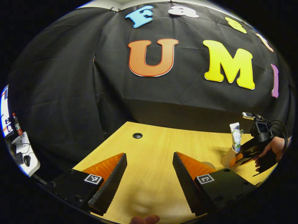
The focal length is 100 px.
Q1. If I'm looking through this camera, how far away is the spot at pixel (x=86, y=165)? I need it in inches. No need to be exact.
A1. About 10 inches

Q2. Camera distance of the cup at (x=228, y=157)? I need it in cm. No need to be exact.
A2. About 22 centimetres

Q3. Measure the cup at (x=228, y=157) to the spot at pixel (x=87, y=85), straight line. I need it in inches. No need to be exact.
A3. About 30 inches

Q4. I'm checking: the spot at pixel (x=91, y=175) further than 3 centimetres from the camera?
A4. Yep

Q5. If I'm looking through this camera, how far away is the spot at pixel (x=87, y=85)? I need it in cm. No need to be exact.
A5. About 47 centimetres

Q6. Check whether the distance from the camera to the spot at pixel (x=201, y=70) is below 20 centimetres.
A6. Nope

